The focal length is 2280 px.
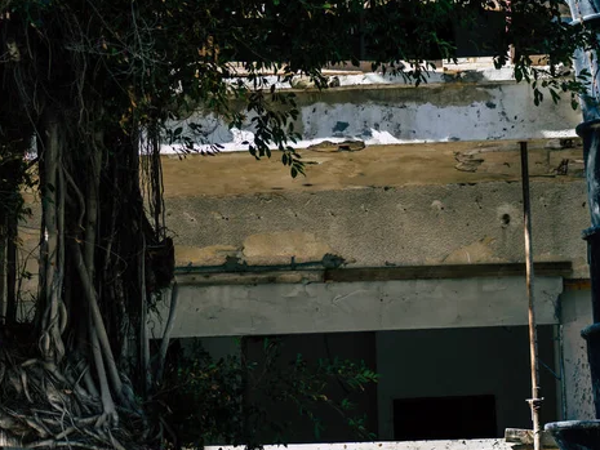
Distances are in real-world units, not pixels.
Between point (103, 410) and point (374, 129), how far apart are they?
3941mm

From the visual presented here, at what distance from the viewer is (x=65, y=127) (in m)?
12.0

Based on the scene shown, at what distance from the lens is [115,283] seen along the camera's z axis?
1241 cm

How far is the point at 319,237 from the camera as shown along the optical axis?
668 inches

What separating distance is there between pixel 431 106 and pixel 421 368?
10039mm

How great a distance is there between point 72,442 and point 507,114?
461 cm

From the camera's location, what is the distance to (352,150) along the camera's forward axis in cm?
1511

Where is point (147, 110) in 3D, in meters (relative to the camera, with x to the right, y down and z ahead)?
(-0.79, -0.60, 11.87)

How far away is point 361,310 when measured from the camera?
1693cm

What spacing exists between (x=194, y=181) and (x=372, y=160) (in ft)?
4.67

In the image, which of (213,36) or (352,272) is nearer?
(213,36)

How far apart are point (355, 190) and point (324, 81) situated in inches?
188

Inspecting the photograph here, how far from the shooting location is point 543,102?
48.8ft

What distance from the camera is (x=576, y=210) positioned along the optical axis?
16798 mm

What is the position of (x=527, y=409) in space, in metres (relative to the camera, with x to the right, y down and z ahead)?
(2.45, 1.99, 24.59)

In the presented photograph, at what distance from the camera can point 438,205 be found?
17.0 m

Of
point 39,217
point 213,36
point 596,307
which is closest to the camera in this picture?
point 213,36

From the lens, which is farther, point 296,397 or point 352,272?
point 352,272

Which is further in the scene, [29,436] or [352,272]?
[352,272]

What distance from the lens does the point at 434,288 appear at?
16883 millimetres

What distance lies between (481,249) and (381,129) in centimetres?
218

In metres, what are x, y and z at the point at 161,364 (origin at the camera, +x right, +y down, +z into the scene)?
(-0.76, 0.77, 12.64)

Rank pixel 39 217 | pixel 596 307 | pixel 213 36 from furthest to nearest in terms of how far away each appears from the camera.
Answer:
pixel 39 217 > pixel 596 307 > pixel 213 36
